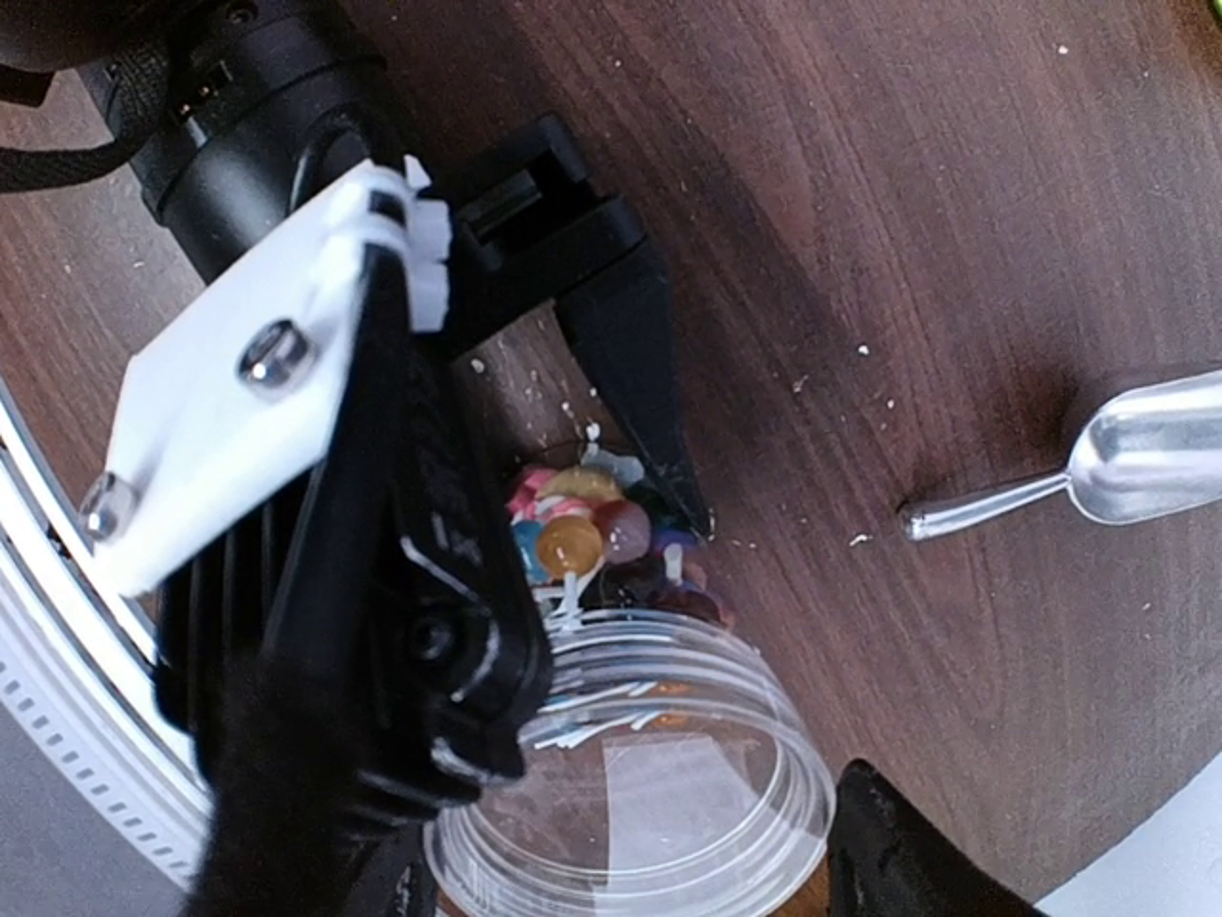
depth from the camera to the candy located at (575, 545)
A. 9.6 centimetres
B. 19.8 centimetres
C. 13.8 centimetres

C

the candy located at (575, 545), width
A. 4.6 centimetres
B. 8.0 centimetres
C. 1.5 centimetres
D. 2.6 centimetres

C

